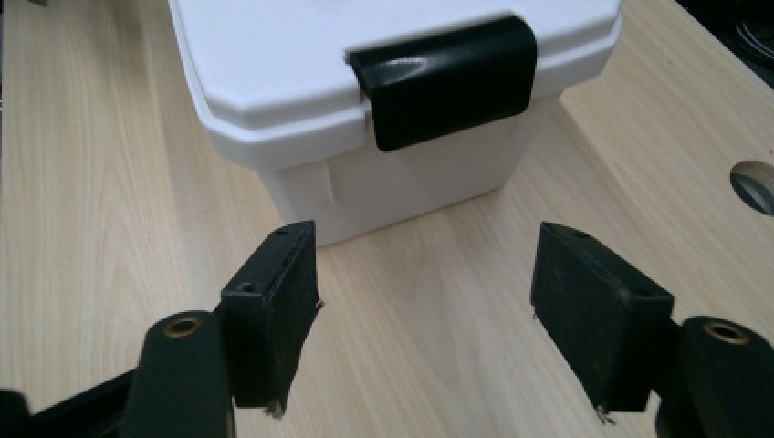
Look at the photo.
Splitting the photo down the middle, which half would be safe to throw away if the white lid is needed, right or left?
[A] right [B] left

A

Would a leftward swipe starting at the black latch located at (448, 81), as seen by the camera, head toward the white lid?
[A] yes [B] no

A

